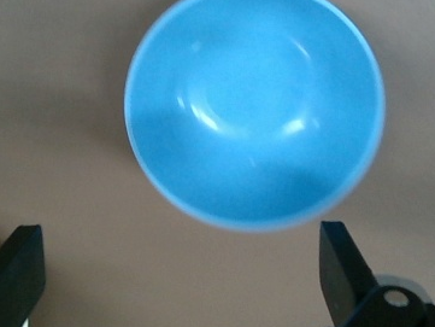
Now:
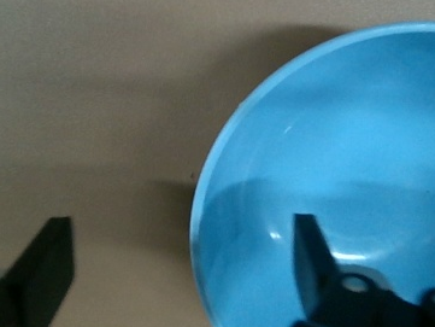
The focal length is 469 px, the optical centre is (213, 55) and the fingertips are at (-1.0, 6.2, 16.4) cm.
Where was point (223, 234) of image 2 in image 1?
[148, 116]
